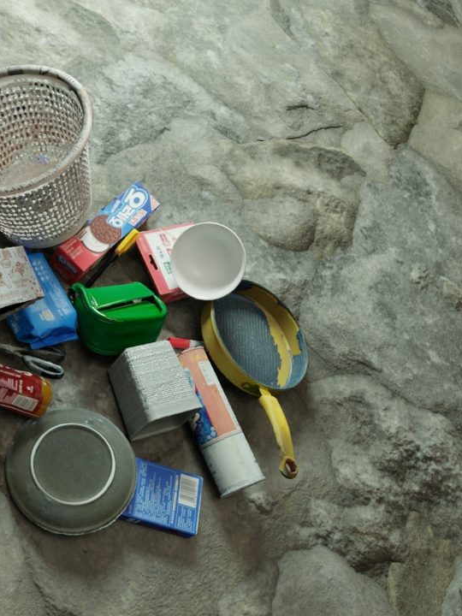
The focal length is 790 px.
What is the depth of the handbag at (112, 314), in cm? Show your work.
Edge pixels: (75, 310), (167, 310)
True size across the line of sight ≈ 13.6 cm
Size in pixels = 167 − 75 = 92 px
Depth = focal length × true size / size in pixels = 790 × 13.6 / 92 = 116.8 cm
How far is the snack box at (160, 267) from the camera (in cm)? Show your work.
Edge pixels: (166, 227), (166, 303)
True size across the line of sight ≈ 12.3 cm
Size in pixels = 303 − 227 = 76 px
Depth = focal length × true size / size in pixels = 790 × 12.3 / 76 = 127.9 cm
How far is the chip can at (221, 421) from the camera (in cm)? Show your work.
Edge pixels: (180, 353), (243, 489)
True size across the line of sight ≈ 22.1 cm
Size in pixels = √((243 − 180)² + (489 − 353)²) = 150 px
Depth = focal length × true size / size in pixels = 790 × 22.1 / 150 = 116.4 cm
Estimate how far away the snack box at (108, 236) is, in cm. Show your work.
Edge pixels: (56, 274), (150, 194)
True size across the line of sight ≈ 19.4 cm
Size in pixels = √((150 − 56)² + (274 − 194)²) = 123 px
Depth = focal length × true size / size in pixels = 790 × 19.4 / 123 = 124.6 cm
